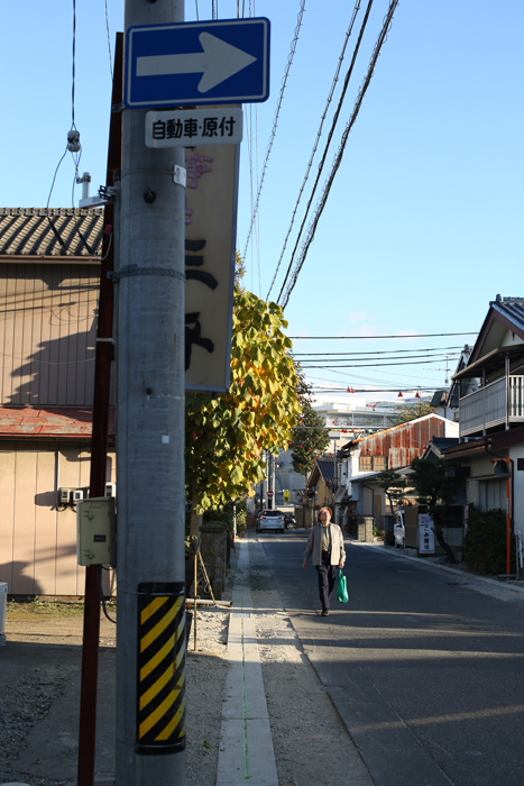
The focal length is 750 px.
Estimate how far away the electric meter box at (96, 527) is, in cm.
388.5
